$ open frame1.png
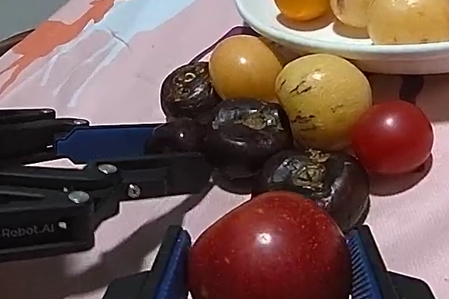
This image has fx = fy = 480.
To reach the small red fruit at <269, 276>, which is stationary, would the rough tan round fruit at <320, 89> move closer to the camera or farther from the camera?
closer

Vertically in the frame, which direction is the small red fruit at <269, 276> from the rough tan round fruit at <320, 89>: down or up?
down

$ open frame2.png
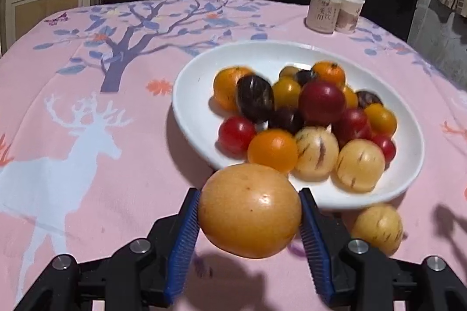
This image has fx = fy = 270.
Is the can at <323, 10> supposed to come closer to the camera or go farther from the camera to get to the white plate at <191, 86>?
closer

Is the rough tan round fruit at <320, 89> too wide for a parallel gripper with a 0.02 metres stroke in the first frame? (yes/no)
yes

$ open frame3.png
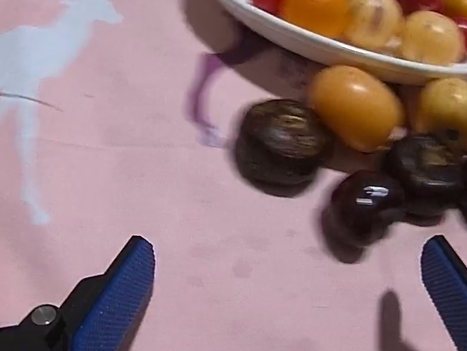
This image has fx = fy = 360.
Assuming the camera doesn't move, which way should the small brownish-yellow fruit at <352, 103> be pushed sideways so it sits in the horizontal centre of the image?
left

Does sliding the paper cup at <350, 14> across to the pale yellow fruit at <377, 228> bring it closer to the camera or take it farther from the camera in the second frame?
closer

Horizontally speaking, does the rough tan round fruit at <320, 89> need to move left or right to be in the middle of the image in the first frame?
left

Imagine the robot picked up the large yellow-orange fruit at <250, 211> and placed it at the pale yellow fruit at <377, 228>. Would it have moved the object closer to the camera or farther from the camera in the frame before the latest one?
farther

